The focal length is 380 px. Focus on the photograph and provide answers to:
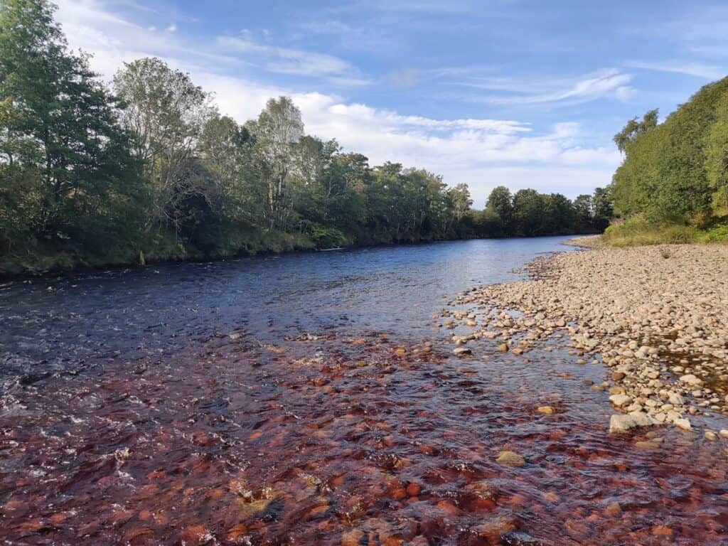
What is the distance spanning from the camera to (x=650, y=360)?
8.31 m

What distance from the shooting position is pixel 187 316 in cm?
1439

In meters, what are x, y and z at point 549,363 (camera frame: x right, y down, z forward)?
(4.22, 2.07, 8.72)

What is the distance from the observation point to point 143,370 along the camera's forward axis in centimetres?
873

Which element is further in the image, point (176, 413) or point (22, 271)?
point (22, 271)

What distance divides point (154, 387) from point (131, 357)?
2443mm

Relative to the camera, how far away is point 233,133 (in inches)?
1906

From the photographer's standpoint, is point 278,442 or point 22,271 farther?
point 22,271

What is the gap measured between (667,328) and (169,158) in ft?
131

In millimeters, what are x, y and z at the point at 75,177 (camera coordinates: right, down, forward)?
(-19798, -6567, 26281)

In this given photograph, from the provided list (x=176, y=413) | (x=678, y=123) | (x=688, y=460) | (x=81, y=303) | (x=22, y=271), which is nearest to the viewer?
(x=688, y=460)

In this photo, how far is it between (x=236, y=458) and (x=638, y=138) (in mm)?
74920

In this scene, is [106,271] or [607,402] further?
[106,271]

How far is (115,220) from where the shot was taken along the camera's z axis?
29516 mm

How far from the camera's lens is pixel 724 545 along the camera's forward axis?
361 centimetres

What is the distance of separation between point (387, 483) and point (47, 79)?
33.0 m

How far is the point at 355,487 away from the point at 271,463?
49.4 inches

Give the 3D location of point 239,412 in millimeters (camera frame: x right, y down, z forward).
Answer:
(-2167, 2440, 6684)

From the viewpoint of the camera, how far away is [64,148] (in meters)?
25.4

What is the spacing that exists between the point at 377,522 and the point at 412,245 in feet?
228

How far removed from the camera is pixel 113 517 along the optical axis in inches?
166

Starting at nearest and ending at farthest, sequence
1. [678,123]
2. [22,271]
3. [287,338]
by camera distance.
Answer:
1. [287,338]
2. [22,271]
3. [678,123]

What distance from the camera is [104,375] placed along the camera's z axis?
842cm
